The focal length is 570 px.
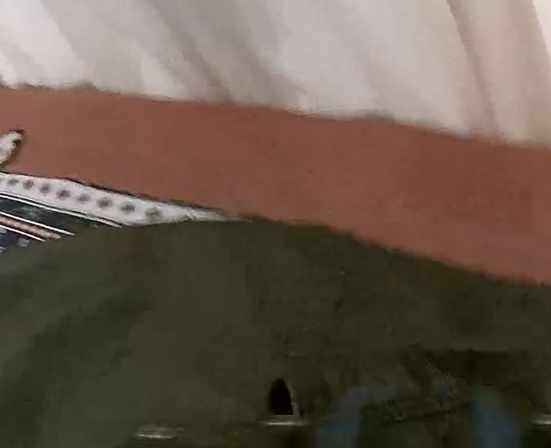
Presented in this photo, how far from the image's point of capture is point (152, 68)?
411 mm

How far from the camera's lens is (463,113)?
0.287m

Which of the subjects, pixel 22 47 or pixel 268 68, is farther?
pixel 22 47

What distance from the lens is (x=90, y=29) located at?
0.417 metres

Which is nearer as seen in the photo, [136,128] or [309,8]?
[309,8]

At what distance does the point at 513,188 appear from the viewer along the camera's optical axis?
26.0 centimetres

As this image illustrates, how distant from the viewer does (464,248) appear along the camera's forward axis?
0.246 meters

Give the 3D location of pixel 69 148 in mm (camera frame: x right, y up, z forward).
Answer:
(-162, 60, 435)

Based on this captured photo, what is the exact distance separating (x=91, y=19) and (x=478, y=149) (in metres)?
0.295

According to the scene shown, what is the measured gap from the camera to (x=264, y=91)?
362mm

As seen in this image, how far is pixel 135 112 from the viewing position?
16.96 inches

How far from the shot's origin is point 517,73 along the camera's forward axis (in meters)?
0.253

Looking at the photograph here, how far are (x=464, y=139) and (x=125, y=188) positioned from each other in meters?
0.209

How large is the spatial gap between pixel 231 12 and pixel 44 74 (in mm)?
277

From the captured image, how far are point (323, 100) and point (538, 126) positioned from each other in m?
0.126

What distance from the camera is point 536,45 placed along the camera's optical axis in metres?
0.237

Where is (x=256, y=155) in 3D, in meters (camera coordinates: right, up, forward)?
(-0.012, 0.040, 0.346)

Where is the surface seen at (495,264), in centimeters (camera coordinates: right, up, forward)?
(9.2, -1.7, 23.6)

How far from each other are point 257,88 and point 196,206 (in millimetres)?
86

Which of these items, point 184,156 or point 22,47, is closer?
point 184,156

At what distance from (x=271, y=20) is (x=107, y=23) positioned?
0.154m
